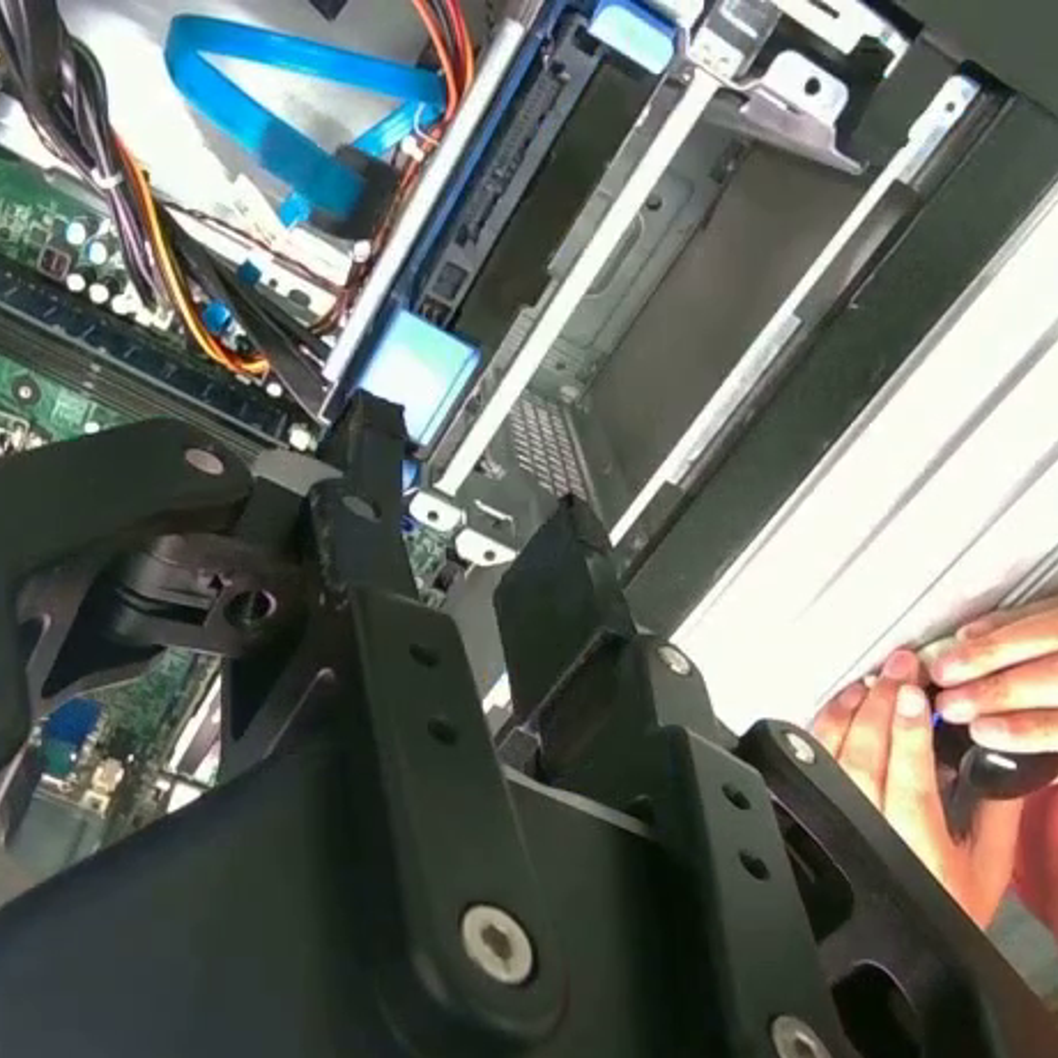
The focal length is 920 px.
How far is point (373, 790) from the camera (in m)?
0.076
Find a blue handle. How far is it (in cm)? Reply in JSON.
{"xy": [415, 366], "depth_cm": 21.4}
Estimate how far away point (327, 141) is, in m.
0.338
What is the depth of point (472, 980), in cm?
6.1
